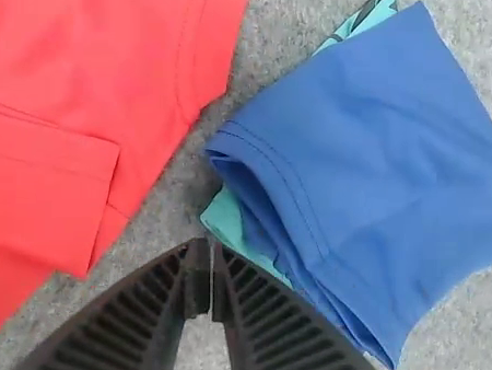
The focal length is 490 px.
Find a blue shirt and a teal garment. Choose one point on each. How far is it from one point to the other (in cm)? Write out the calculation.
Blue shirt: at (396, 184), depth: about 26.7 cm
Teal garment: at (362, 20), depth: about 28.9 cm
Difference across the image: about 9.6 cm
Depth difference = 28.9 - 26.7 = 2.2 cm
Total distance = sqrt(difference across the image^2 + depth difference^2) = sqrt(9.6^2 + 2.2^2) = 9.8 cm
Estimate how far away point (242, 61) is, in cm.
27.0
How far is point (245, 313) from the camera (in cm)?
10.4
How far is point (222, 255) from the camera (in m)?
0.130
